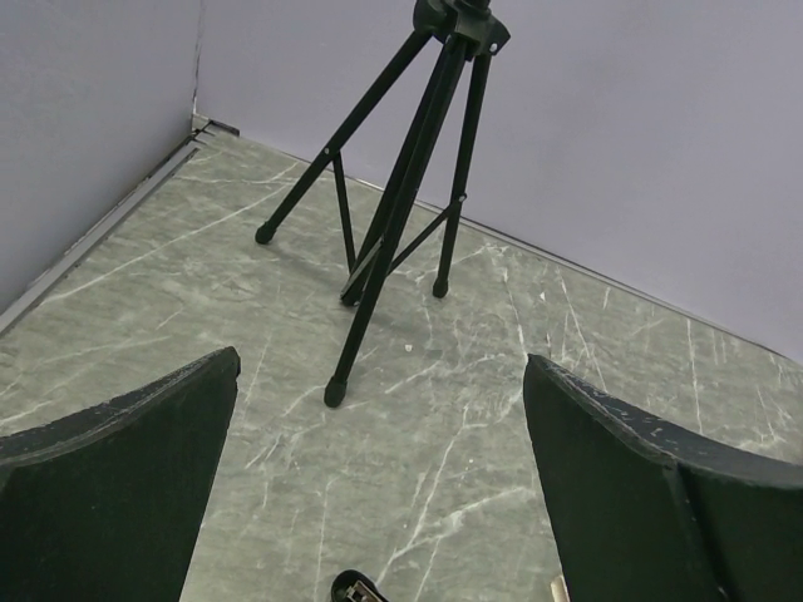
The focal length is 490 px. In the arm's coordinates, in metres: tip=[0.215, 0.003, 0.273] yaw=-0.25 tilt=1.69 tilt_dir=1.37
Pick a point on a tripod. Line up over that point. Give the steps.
Tripod: at (464, 25)
Where the gripper would land: below the picture
Error right in the picture ≈ 0.031 m
Error up in the picture ≈ 0.264 m
Picture right, in the arm's axes = (cos(yaw), sin(yaw)) = (cos(-0.25), sin(-0.25)) = (0.969, -0.247)
Picture up, in the arm's axes = (-sin(yaw), cos(yaw)) = (0.247, 0.969)
Move = error right * picture right + error up * picture up = 0.031 * (0.969, -0.247) + 0.264 * (0.247, 0.969) = (0.095, 0.248) m
Target = tip + move = (0.215, 0.003) + (0.095, 0.248) = (0.310, 0.251) m
Distance to move = sqrt(0.095^2 + 0.248^2) = 0.266 m
Already lined up (within 0.02 m)? 0.266 >= 0.02, so no
